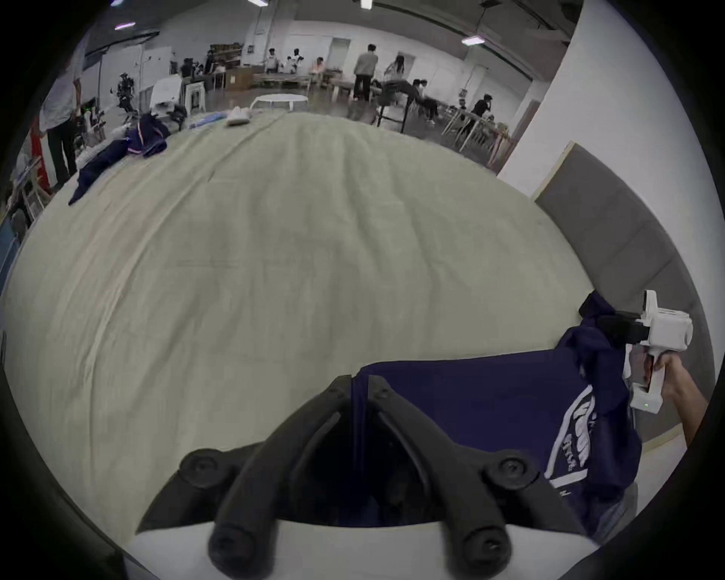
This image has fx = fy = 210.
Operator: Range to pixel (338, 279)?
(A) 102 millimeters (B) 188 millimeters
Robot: (B) 188 millimeters
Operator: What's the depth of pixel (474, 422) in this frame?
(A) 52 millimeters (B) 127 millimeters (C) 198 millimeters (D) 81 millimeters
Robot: (B) 127 millimeters
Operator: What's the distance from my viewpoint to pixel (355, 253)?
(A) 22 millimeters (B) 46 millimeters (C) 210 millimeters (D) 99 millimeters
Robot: (C) 210 millimeters
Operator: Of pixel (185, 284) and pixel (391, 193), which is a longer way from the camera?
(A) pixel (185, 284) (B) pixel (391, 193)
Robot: (B) pixel (391, 193)
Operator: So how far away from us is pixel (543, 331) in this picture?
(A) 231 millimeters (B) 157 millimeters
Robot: (A) 231 millimeters
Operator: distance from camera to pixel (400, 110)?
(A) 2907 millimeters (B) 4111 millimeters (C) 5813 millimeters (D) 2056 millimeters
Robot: (D) 2056 millimeters
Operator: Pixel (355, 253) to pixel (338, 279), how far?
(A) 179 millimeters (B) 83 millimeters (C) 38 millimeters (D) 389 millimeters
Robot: (C) 38 millimeters
